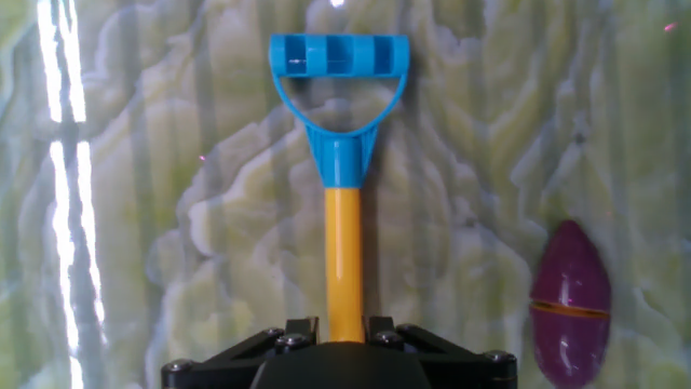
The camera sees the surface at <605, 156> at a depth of 29.1 cm.
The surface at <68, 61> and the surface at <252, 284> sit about 16.7 cm from each other.
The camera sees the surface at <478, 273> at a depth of 29.1 cm.
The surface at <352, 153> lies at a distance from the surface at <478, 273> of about 10.5 cm.
